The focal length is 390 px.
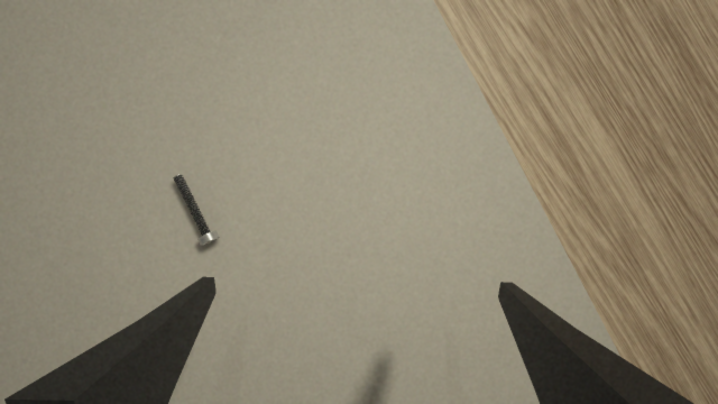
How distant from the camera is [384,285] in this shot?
0.210 meters

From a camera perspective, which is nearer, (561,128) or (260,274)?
(260,274)

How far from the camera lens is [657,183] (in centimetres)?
25.6

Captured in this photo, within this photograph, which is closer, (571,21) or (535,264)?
(535,264)

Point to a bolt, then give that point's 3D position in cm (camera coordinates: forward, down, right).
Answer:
(195, 211), at (18.8, 0.5, -7.9)

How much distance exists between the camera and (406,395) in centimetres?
20.7

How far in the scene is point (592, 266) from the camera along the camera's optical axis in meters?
0.240

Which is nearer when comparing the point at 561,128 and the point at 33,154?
the point at 33,154

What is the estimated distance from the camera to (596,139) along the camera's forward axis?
24.9 cm

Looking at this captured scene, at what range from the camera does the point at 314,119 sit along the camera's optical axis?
0.691 ft

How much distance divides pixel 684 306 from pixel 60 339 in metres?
0.358

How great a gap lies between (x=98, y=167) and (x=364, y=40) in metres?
0.153

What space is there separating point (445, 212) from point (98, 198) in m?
0.179

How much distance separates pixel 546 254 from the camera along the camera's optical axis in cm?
23.2

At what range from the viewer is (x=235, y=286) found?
0.195 m

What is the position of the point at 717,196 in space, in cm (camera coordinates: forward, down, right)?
(26.5, -0.3, 24.6)

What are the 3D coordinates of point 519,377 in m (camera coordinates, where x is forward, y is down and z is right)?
(0.221, 0.101, 0.092)

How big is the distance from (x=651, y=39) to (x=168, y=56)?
0.309 meters
